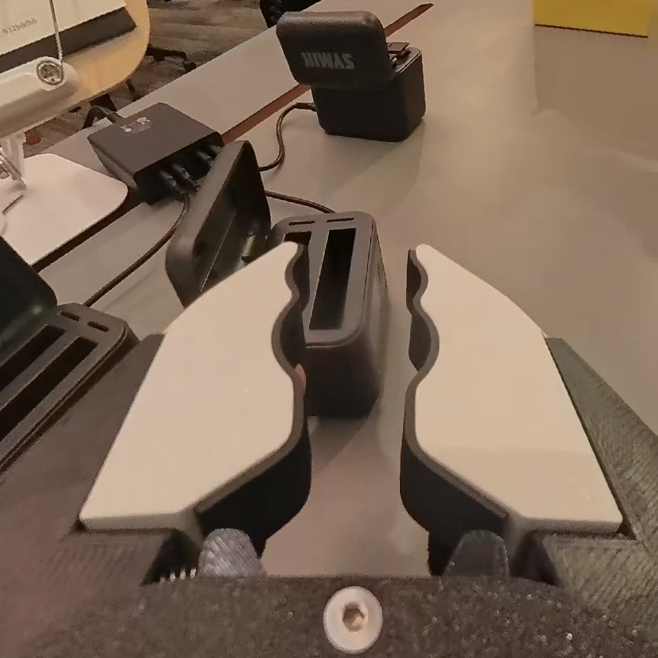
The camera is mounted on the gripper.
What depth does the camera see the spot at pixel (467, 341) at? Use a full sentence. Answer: Looking through the camera, the spot at pixel (467, 341) is about 9.1 cm away.
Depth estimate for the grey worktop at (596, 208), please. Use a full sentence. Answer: The distance from the camera to the grey worktop at (596, 208) is 24.7 cm.
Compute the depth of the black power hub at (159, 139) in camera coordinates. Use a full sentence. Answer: The depth of the black power hub at (159, 139) is 35.3 cm.
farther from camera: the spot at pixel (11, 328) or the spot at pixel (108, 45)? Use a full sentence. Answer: Out of the spot at pixel (11, 328) and the spot at pixel (108, 45), the one further from the camera is the spot at pixel (108, 45).
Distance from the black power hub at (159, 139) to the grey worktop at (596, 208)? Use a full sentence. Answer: The 3D distance between the grey worktop at (596, 208) and the black power hub at (159, 139) comes to 29.9 cm.
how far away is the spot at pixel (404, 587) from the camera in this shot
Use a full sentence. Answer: The spot at pixel (404, 587) is at a depth of 5.4 cm.
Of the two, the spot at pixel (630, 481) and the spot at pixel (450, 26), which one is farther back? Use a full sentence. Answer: Ranking the spot at pixel (630, 481) and the spot at pixel (450, 26) by depth, the farther comes out as the spot at pixel (450, 26).
